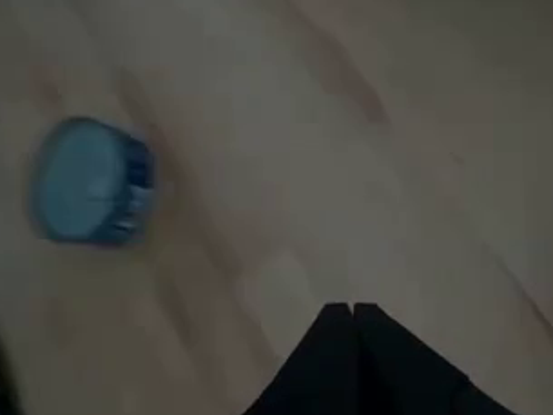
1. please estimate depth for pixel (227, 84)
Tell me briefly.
The distance from the camera to pixel (227, 84) is 38.5 cm.
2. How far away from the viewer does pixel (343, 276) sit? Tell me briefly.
By my estimate, pixel (343, 276) is 32.7 cm from the camera.
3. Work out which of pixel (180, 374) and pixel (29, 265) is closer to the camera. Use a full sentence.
Between pixel (180, 374) and pixel (29, 265), the lens is nearest to pixel (180, 374).
